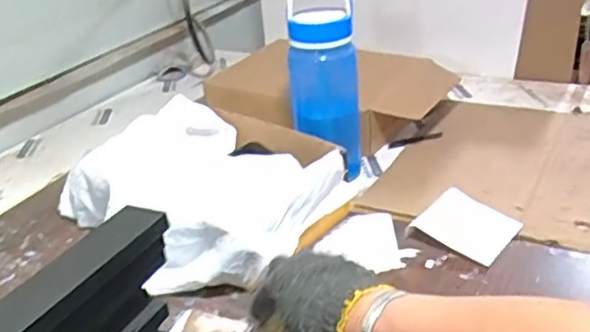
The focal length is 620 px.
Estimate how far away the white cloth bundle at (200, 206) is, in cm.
85.4
